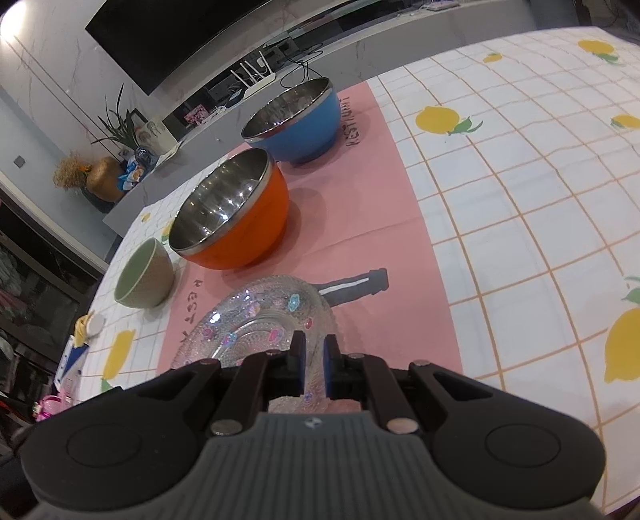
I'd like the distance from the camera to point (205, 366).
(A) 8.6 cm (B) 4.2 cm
A
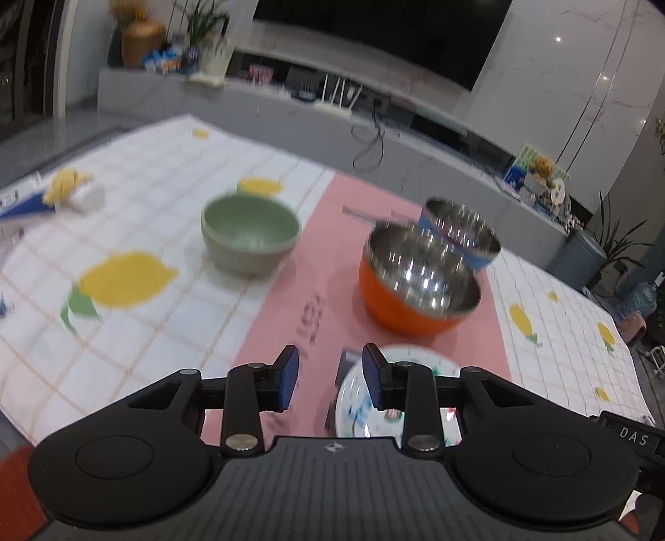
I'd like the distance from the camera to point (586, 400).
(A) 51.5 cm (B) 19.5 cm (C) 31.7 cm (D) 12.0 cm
C
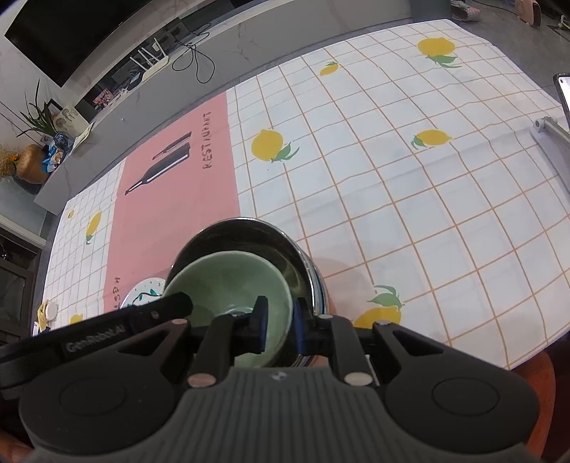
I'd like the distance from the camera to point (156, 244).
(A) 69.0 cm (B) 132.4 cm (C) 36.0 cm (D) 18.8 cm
C
